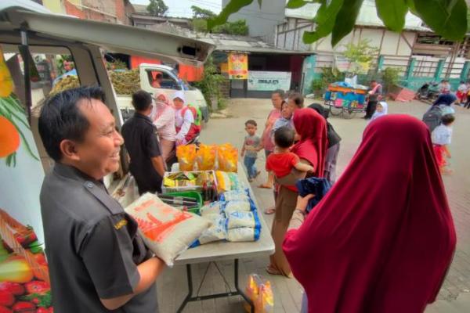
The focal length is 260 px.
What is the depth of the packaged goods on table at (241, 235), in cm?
179.7
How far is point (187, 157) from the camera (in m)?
2.81
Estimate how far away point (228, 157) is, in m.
2.78
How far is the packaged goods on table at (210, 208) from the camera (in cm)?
199.2
